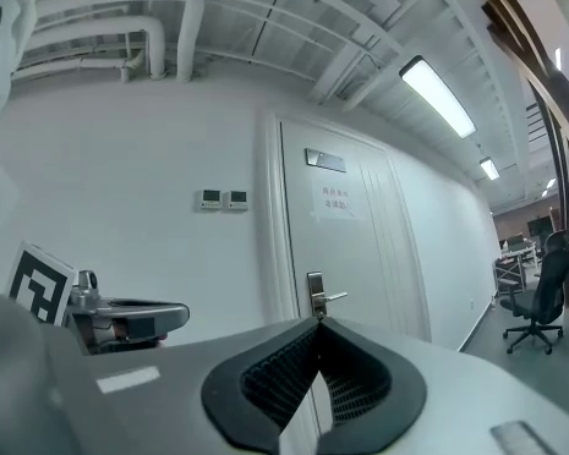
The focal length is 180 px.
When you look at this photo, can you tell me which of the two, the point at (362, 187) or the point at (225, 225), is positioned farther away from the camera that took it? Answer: the point at (362, 187)
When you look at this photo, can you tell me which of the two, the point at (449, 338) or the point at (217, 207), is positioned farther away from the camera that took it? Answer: the point at (449, 338)
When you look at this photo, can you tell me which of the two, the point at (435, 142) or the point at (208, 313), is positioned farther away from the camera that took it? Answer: the point at (435, 142)
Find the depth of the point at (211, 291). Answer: 655 mm
